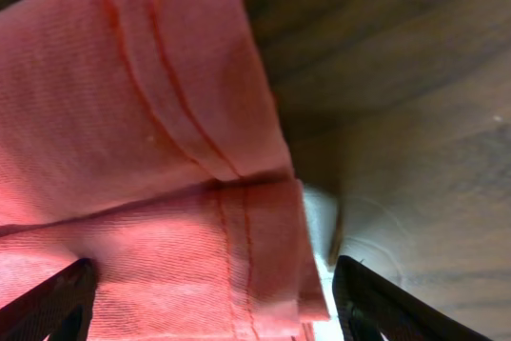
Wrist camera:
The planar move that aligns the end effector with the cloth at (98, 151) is 3 cm left and 5 cm up.
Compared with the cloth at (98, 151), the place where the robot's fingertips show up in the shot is lower.
